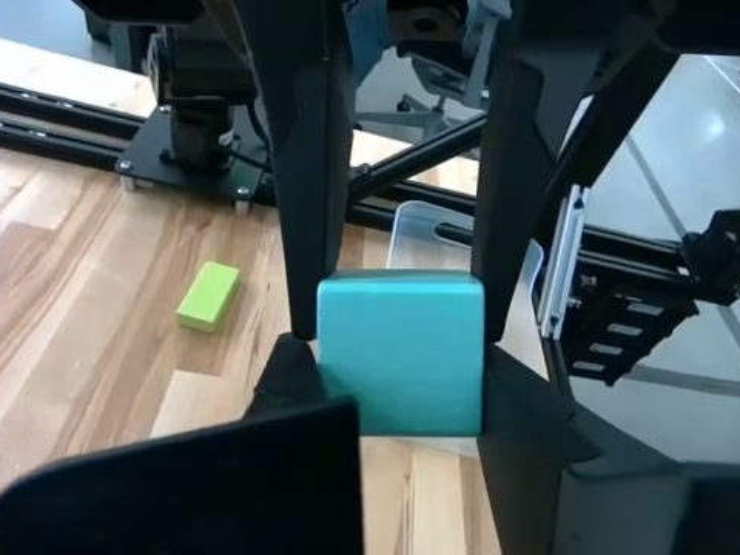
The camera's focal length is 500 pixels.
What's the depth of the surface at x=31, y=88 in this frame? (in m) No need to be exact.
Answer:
0.57 m
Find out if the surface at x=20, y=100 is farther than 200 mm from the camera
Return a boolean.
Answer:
true
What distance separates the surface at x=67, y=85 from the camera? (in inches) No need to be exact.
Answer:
23 in
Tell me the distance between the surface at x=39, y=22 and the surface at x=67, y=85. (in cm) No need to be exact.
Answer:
208 cm
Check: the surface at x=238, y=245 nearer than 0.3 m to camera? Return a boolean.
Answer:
false
